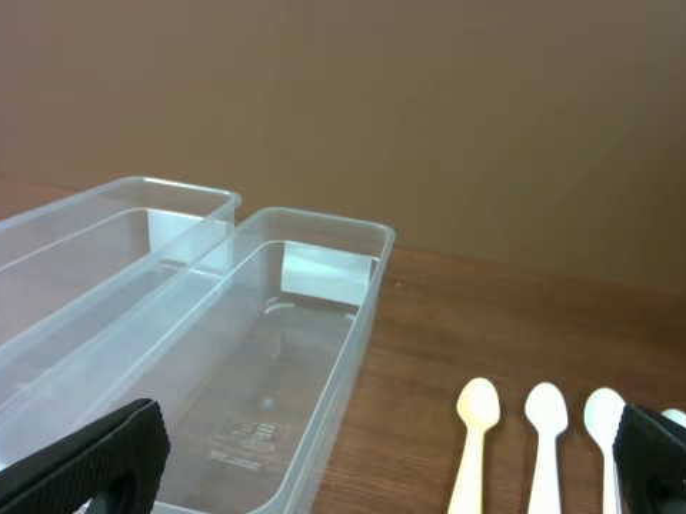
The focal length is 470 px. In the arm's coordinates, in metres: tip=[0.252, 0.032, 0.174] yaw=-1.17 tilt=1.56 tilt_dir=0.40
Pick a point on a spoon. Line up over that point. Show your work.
Spoon: at (478, 400)
Where the gripper would land: below the image
Gap right in the image ≈ 0.091 m
Gap up in the image ≈ 0.209 m
Image right, in the arm's axes = (cos(yaw), sin(yaw)) = (cos(-1.17), sin(-1.17)) = (0.390, -0.921)
Image up, in the arm's axes = (-sin(yaw), cos(yaw)) = (0.921, 0.390)
Move = gap right × image right + gap up × image up = 0.091 × (0.390, -0.921) + 0.209 × (0.921, 0.390) = (0.228, -0.002) m
Target = tip + move = (0.252, 0.032) + (0.228, -0.002) = (0.480, 0.030) m
Distance to move = √(0.228² + (-0.002)²) = 0.228 m
Lined up before moving (within 0.02 m)? 0.228 ≥ 0.02, so no
